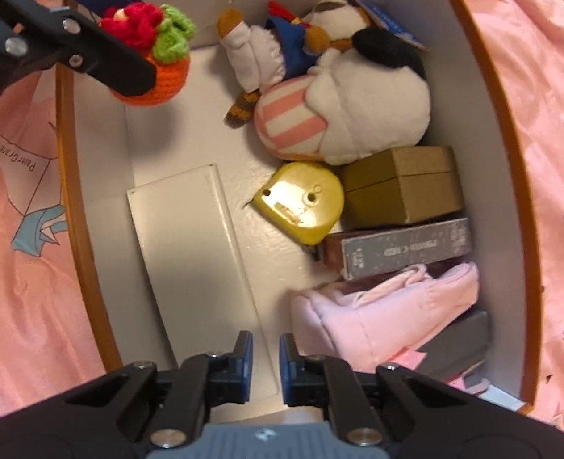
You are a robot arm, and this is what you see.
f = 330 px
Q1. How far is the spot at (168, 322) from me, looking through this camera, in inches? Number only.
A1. 8

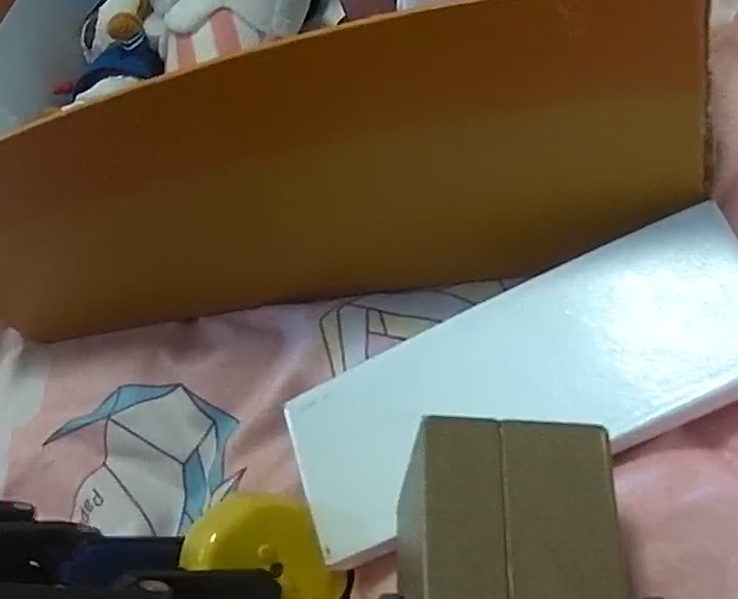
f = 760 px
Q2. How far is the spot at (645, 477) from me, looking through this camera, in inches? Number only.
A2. 8

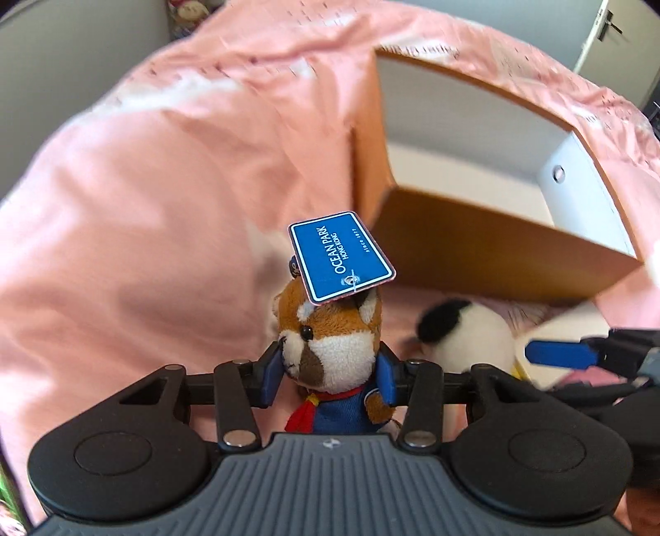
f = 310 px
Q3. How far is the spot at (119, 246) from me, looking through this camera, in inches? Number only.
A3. 5

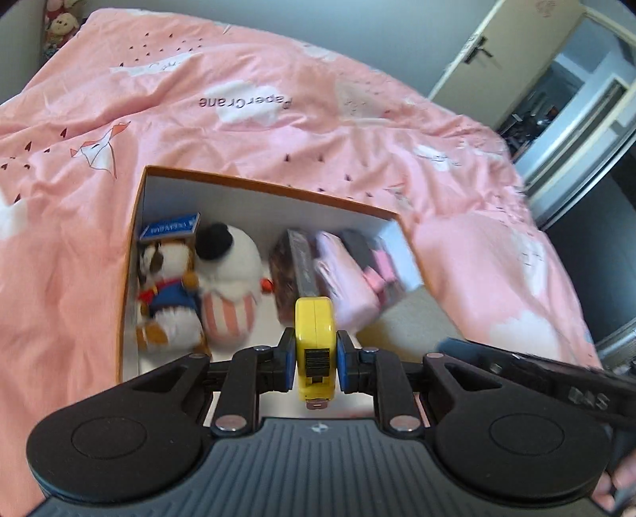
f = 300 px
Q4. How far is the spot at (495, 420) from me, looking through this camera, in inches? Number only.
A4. 2

